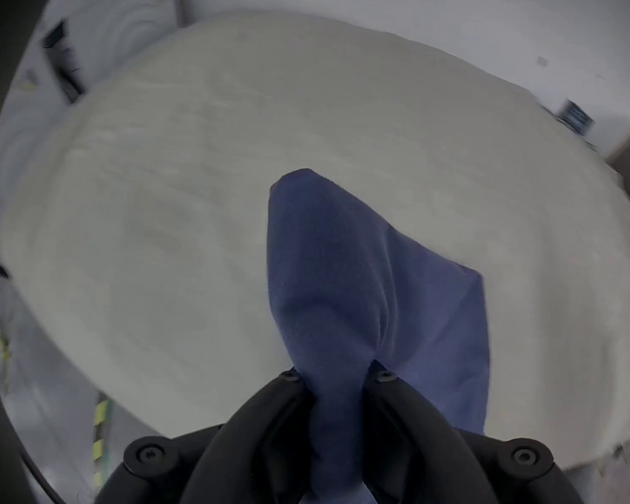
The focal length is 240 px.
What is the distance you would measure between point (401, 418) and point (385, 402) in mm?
11

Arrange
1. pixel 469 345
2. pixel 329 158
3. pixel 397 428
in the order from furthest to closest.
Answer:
1. pixel 329 158
2. pixel 469 345
3. pixel 397 428

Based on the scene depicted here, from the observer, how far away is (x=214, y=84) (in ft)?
1.162

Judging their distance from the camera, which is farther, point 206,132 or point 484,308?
point 206,132

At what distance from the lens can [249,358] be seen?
7.52 inches

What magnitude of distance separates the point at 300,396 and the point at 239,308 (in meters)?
0.143

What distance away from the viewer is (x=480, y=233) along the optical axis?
243 mm

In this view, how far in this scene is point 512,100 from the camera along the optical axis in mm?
447

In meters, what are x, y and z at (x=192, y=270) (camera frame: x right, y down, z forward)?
(-0.124, 0.018, 0.221)

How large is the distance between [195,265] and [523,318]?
14.65 inches

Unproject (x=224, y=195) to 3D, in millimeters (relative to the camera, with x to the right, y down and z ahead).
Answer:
(-103, -64, 255)

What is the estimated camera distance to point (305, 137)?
293 mm

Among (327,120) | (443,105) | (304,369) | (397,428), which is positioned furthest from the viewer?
(443,105)

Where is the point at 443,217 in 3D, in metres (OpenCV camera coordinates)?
(0.149, -0.042, 0.250)

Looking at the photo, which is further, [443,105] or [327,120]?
[443,105]

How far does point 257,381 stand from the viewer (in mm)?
183

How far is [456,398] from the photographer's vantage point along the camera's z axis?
0.179 meters

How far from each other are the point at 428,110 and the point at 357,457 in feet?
1.515

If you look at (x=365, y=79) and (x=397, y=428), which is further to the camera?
(x=365, y=79)

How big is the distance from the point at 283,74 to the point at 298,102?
114mm

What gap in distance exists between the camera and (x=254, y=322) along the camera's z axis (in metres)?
0.204

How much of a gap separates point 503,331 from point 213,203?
0.352 meters

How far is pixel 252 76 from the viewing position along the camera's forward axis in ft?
1.194
